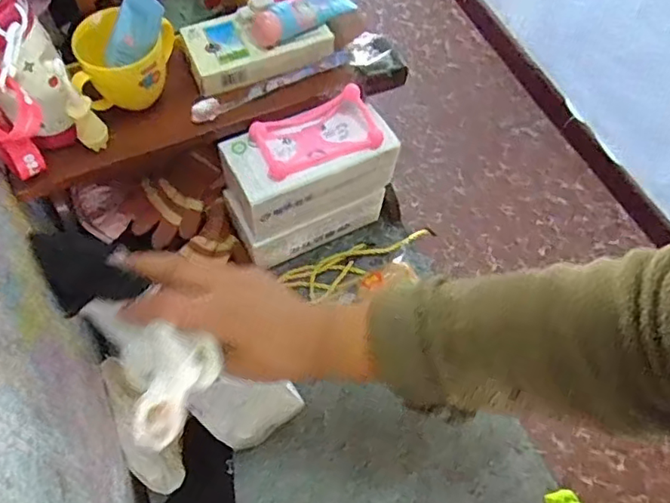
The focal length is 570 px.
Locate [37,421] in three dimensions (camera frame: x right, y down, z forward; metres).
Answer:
(-0.208, 0.119, 0.387)

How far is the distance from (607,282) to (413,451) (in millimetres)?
353

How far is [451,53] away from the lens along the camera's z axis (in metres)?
1.843

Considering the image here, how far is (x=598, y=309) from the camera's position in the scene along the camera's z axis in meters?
0.342

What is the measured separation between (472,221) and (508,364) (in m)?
1.196

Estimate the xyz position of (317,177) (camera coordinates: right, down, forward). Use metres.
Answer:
(-0.019, -0.078, 0.599)

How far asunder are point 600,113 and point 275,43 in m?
1.227

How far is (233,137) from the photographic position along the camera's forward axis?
2.036 feet

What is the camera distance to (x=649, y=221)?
1485 millimetres

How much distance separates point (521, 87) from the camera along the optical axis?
1770 mm

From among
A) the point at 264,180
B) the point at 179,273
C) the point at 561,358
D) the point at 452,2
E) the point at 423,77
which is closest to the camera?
the point at 561,358

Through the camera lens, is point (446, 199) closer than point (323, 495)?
No

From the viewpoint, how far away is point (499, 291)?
36.8 centimetres

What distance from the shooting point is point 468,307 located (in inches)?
14.58

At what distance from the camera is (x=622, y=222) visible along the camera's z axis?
4.921 feet

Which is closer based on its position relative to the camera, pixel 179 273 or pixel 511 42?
pixel 179 273

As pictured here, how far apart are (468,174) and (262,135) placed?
1.092m

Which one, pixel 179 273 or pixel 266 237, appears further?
pixel 266 237

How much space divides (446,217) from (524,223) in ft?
0.655

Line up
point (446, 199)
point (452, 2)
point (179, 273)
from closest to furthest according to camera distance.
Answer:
point (179, 273)
point (446, 199)
point (452, 2)

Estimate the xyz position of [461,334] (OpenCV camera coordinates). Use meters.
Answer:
(0.081, 0.054, 0.370)

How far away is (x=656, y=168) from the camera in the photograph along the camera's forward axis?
4.600ft
